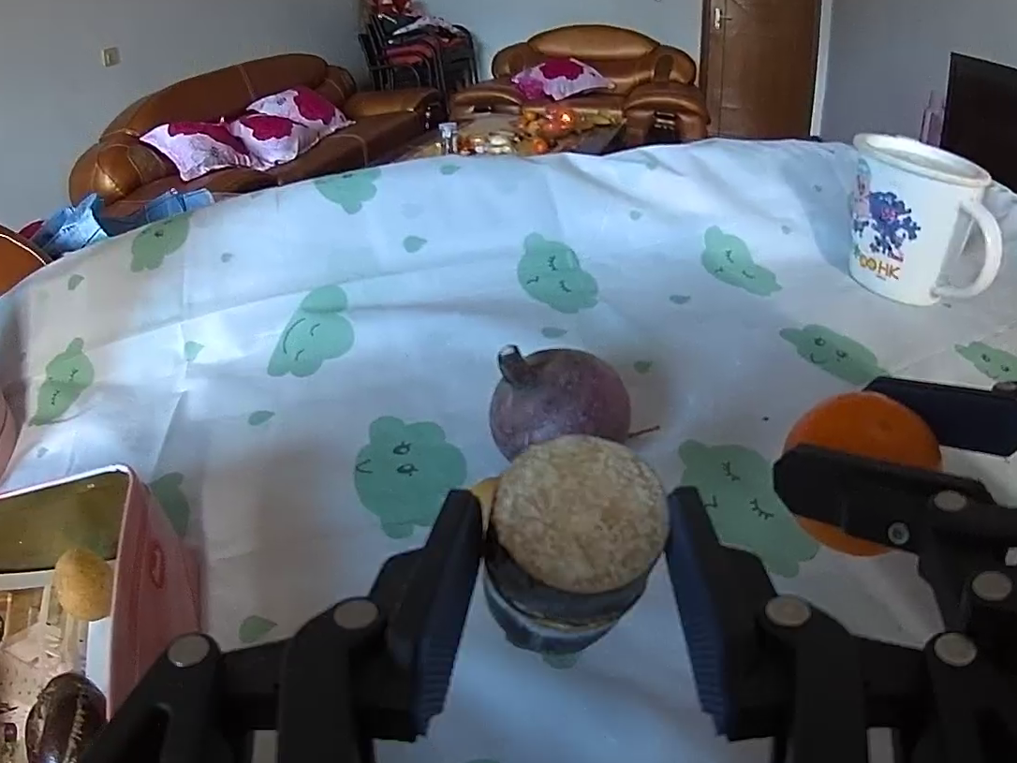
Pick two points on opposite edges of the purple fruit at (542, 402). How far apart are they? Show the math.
True span ≈ 4.9 cm
Edges: (491, 402), (629, 402)
Span in pixels = 629 − 491 = 138 px
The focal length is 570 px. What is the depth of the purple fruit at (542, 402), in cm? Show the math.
Distance = focal length × true span / span in pixels = 570 × 4.9 / 138 = 20.2 cm
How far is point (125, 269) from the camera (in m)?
0.278
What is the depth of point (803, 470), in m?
0.129
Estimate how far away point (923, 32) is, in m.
2.128
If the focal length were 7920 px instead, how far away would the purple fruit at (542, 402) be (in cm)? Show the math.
Distance = focal length × true span / span in pixels = 7920 × 4.9 / 138 = 281.2 cm
